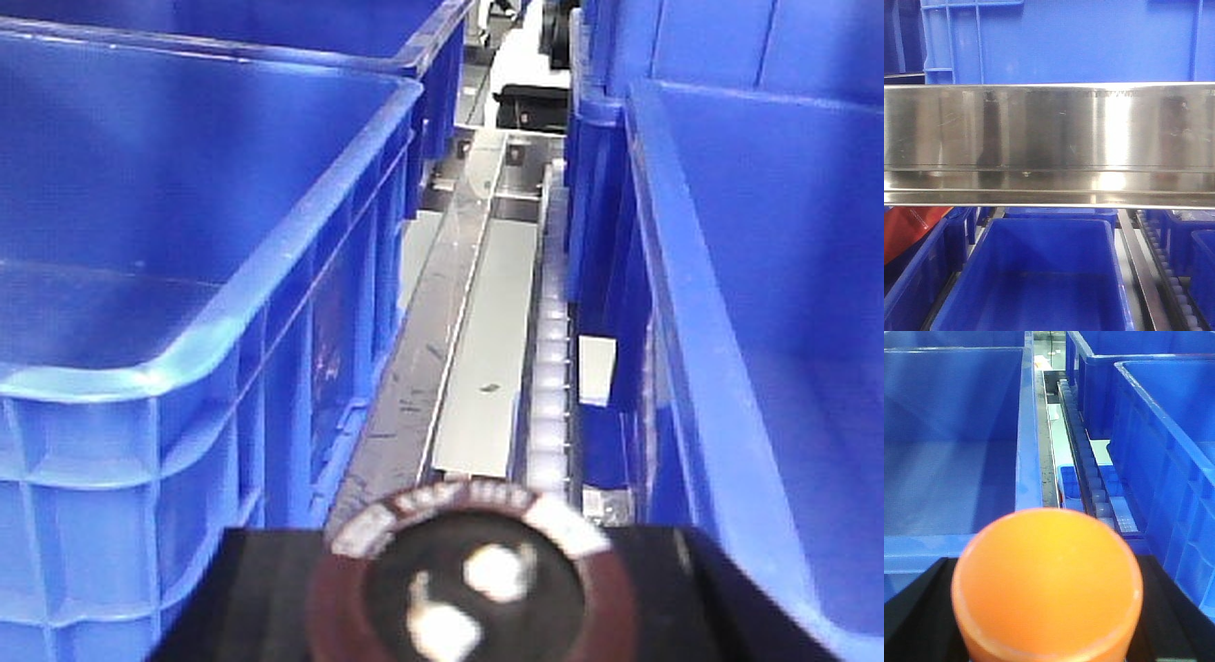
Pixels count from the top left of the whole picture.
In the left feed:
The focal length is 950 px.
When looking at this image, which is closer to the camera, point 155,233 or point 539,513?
point 539,513

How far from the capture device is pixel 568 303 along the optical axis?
2.296ft

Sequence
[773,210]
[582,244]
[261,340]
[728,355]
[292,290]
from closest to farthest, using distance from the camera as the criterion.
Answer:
[728,355], [261,340], [292,290], [773,210], [582,244]

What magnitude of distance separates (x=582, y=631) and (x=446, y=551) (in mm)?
15

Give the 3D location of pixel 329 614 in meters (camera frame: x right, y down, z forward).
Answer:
(-0.010, 0.025, 0.084)

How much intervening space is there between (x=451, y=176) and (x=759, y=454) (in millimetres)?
769

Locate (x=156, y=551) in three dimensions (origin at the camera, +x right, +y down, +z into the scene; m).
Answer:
(-0.077, 0.060, 0.263)

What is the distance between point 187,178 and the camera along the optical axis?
637mm

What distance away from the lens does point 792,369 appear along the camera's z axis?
596mm

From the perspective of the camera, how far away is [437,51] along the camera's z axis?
70.8 centimetres

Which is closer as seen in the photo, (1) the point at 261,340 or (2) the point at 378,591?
(2) the point at 378,591

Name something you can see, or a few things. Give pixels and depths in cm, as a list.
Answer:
- roller track [551,354]: 64.4 cm

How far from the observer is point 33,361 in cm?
57.1

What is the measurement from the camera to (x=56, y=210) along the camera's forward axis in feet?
2.157

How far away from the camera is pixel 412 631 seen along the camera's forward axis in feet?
0.272

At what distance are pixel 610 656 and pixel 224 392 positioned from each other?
0.210 m

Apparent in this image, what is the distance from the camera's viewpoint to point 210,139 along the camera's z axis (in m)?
0.621

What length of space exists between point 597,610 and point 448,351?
1.623 ft
